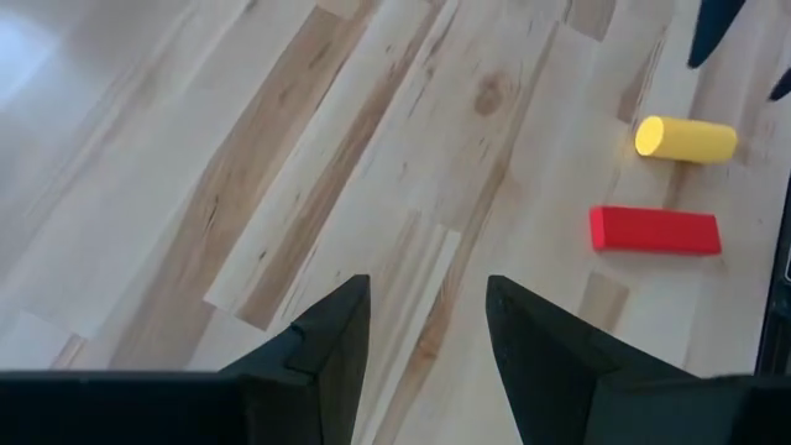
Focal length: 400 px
What is the depth gap between the gripper fingertips and the red block at (x=655, y=230), along the approach direction only? Answer: 168mm
Which way to the red block at (x=655, y=230) from the tool tip, left or right? Answer: right
How much reach is still needed along the approach axis to get level with the yellow block at (x=693, y=141)? Answer: 198mm
Relative to the gripper, how far over to the left or right is the yellow block at (x=693, y=141)? Answer: right by 205mm
Which direction along the image's vertical axis must the gripper shift to point at the yellow block at (x=693, y=141)? Answer: up
